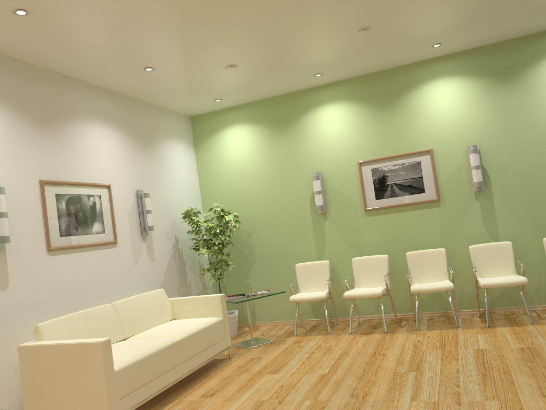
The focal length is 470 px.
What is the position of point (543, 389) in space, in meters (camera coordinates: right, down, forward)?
(1.96, 1.33, 3.42)

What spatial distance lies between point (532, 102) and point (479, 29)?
3.86 ft

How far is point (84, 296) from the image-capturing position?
193 inches

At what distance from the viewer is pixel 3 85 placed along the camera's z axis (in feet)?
14.3

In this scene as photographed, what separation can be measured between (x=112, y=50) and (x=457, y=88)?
13.9 ft

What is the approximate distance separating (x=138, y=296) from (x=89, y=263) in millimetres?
631

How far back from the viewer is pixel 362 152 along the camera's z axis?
6.54 metres

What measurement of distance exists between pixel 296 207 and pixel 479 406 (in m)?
4.01

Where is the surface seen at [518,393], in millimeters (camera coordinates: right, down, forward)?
(1763, 1357, 3403)

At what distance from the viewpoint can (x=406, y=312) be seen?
6.33 metres

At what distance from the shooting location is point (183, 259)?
674cm

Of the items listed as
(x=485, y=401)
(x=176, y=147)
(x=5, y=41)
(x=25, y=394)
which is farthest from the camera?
(x=176, y=147)

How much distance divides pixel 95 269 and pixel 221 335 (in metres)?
1.54

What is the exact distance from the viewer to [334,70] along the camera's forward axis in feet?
20.3

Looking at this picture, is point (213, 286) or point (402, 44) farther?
point (213, 286)

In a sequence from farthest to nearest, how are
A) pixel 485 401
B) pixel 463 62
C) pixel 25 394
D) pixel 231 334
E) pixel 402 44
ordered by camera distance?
pixel 231 334 → pixel 463 62 → pixel 402 44 → pixel 25 394 → pixel 485 401

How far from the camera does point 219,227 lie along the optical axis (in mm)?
7007

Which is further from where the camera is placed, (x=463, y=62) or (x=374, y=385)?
(x=463, y=62)

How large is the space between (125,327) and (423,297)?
3.78 meters

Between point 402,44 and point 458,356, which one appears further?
point 402,44

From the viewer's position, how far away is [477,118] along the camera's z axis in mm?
6017

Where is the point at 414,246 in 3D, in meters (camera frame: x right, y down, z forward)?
(1.88, 0.55, 6.29)

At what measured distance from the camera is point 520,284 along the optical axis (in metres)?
5.20
